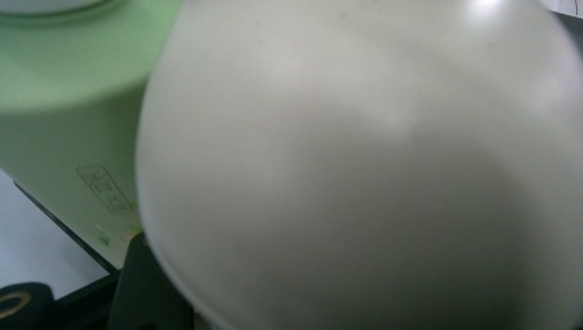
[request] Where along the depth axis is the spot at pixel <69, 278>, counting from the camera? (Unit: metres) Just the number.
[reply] 0.220
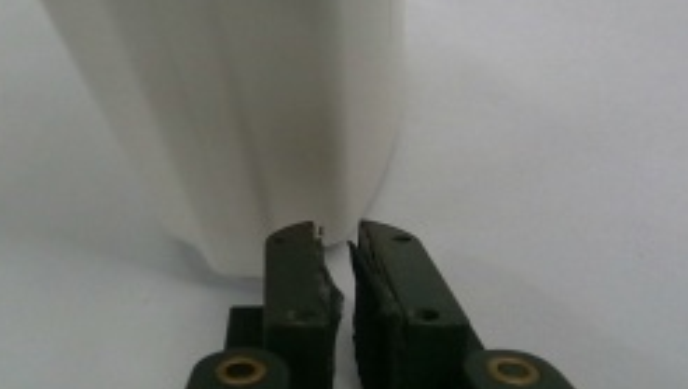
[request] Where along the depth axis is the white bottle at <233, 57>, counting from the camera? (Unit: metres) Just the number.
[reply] 0.083
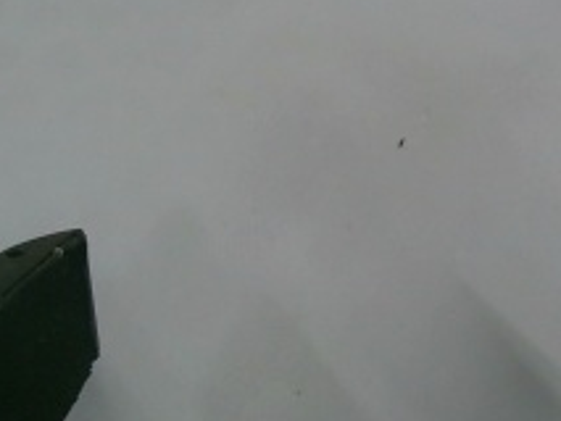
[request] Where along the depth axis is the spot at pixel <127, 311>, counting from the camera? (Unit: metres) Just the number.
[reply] 0.128
